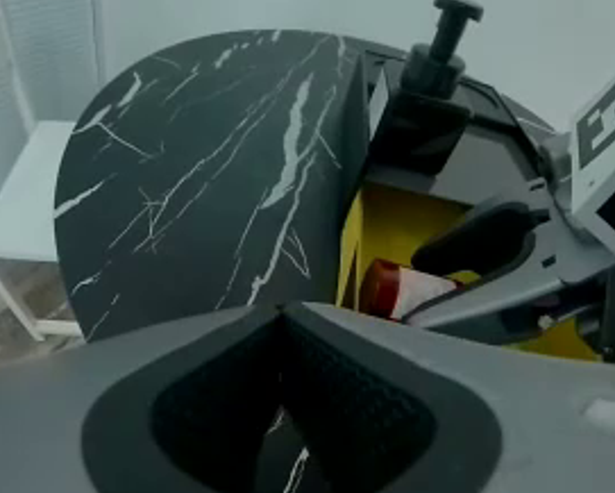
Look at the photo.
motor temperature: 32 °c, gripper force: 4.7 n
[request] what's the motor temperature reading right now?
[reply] the motor temperature is 32 °c.
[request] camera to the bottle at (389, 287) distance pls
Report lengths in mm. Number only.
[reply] 205
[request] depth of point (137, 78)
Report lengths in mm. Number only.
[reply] 386
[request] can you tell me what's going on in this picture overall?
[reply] a gripper is looking down at a round dark table with white veins running across it. on the right there's a container with a yellow interior, holding a dark pump bottle and a reddish item with a pale label, and another grey and black gripper-like device is reaching in. a white piece of furniture stands off to the left.
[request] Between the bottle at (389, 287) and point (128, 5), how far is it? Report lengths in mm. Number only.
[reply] 1126
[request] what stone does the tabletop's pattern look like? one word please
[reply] marble
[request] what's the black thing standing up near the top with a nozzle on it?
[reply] a pump bottle
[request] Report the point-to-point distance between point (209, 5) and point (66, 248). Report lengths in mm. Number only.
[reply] 837
